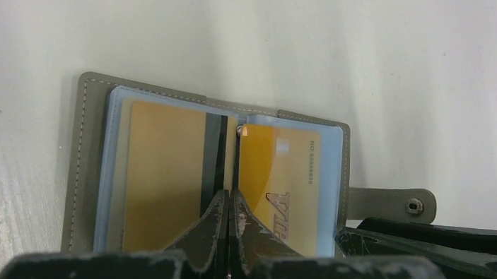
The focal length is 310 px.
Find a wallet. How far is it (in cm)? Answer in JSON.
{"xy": [170, 145], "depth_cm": 13.3}
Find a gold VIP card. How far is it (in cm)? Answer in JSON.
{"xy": [280, 150], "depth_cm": 16.3}
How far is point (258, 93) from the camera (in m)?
0.17
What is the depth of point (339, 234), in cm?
17.9
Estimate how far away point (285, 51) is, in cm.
18.1
